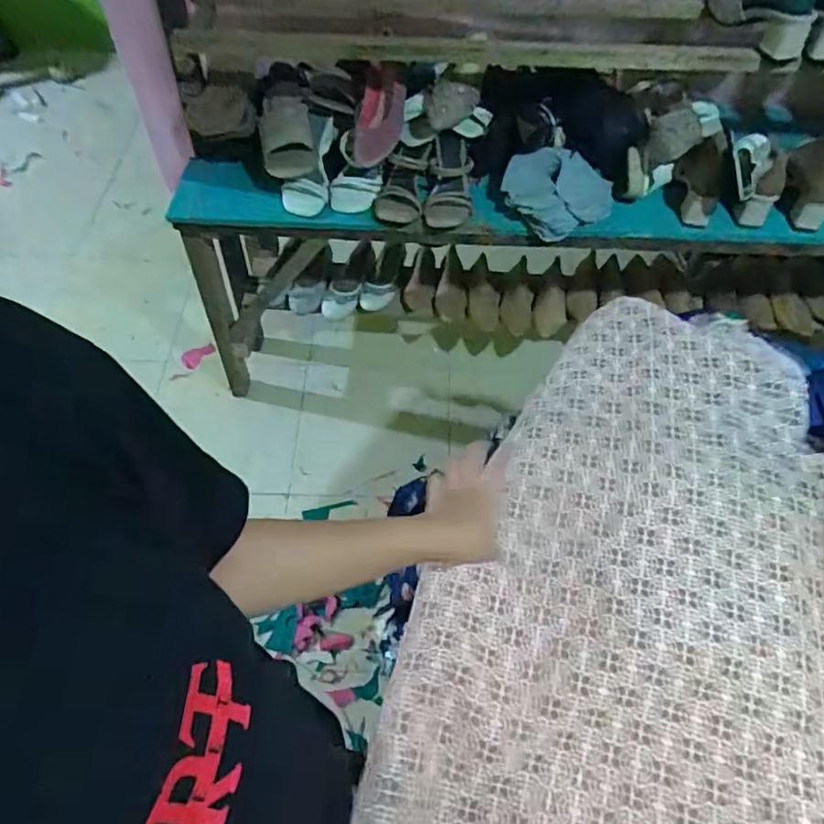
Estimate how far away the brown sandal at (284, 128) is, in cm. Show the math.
Edge pixels: (273, 64), (294, 179)
True span ≈ 22.7 cm
Apparent span = sqrt((294 - 273)^2 + (179 - 64)^2) = 117 px
Focal length ≈ 580 px
Distance from the camera = focal length * true span / apparent span = 580 * 22.7 / 117 = 112.5 cm
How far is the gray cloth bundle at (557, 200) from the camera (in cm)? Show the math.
Edge pixels: (516, 154), (588, 224)
True span ≈ 19.1 cm
Apparent span = sqrt((588 - 516)^2 + (224 - 154)^2) = 100 px
Distance from the camera = focal length * true span / apparent span = 580 * 19.1 / 100 = 110.8 cm
